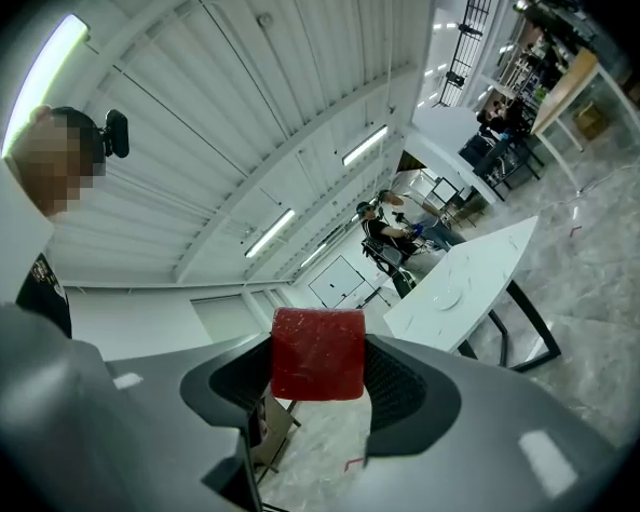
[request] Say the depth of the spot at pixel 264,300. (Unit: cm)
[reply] 486.2 cm
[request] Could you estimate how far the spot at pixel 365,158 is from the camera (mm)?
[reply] 3708 mm
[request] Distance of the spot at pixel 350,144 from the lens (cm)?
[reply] 290.3 cm
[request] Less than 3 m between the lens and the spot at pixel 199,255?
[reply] yes
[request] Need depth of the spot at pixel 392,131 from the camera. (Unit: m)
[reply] 3.395 m
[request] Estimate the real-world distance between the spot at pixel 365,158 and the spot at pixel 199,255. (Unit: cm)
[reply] 417.2 cm
